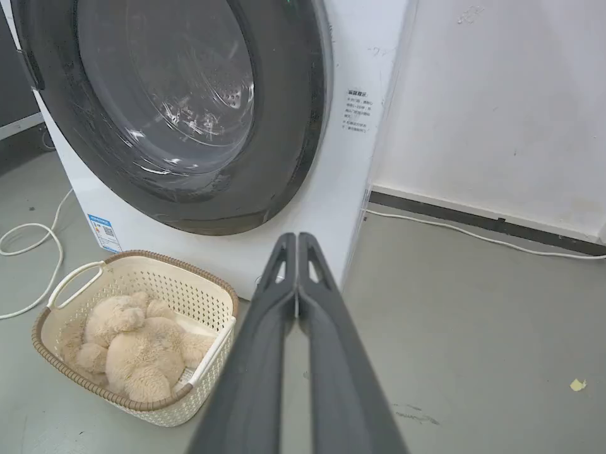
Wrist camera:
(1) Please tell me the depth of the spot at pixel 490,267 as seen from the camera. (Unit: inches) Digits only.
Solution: 33.8
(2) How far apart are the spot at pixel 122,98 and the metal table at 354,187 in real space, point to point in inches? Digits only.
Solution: not visible
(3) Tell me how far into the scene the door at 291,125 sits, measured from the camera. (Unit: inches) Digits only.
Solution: 14.0
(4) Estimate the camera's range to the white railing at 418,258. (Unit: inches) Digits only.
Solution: no white railing in view
